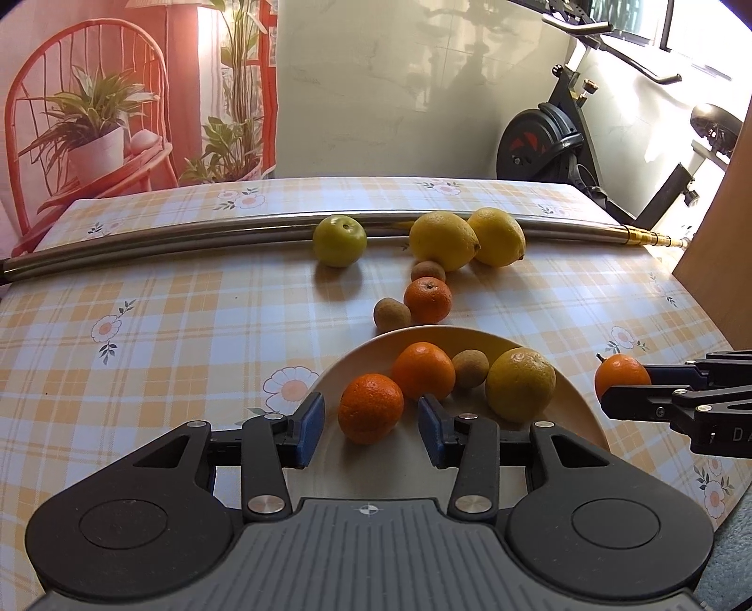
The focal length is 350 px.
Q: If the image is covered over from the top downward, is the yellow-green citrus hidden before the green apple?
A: no
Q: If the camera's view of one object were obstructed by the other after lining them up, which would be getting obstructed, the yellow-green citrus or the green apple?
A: the green apple
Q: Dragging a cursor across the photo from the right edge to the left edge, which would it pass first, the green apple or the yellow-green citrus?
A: the yellow-green citrus
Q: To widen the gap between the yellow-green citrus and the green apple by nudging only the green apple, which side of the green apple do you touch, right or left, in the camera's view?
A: right
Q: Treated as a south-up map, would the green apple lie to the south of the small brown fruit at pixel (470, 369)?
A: yes
